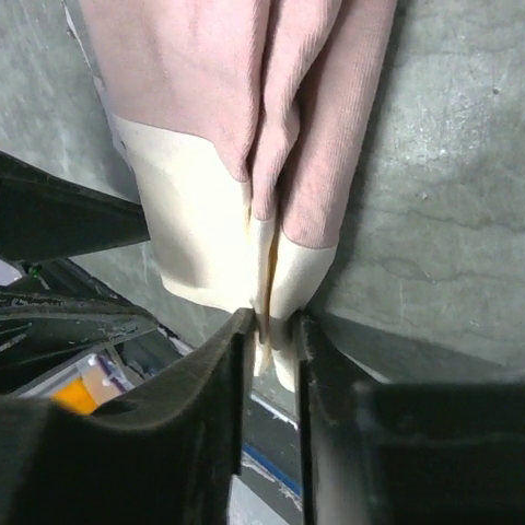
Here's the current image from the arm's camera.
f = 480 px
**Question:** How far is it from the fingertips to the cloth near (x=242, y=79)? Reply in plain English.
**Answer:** The separation between the fingertips and the cloth near (x=242, y=79) measures 7.7 centimetres.

